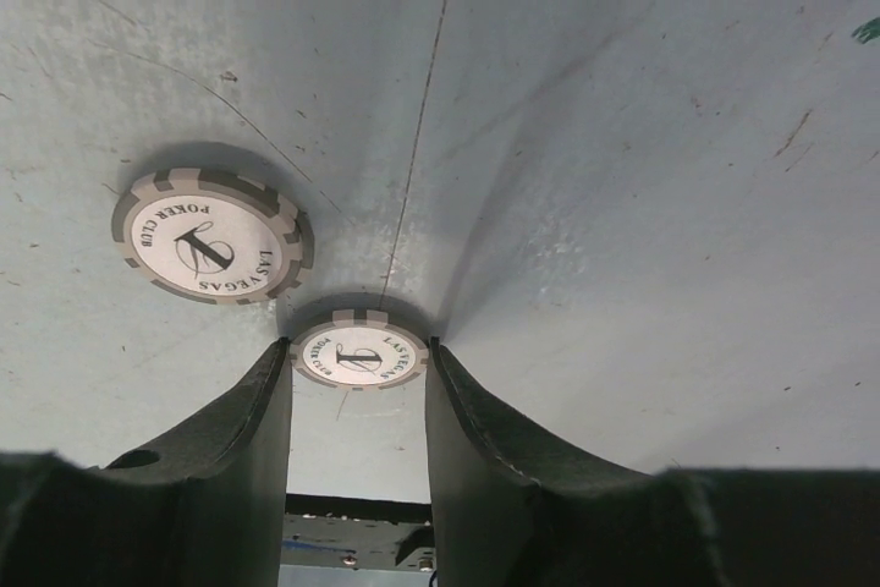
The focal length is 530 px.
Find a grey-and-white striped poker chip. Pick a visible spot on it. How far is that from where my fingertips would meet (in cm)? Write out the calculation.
Where the fingertips would meet: at (360, 353), depth: about 14.9 cm
Grey-and-white striped poker chip: at (212, 232), depth: about 10.9 cm
Forward = object depth - fingertip depth = 10.9 - 14.9 = -4.0 cm
Right of the fingertips: about -3.0 cm
Down from the fingertips: about -2.9 cm
Distance = sqrt(forward^2 + right^2 + down^2) = sqrt((-4.0)^2 + (-3.0)^2 + (-2.9)^2) = 5.8 cm
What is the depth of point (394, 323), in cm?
13.8
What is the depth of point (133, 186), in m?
0.102
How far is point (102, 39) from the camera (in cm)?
8.3
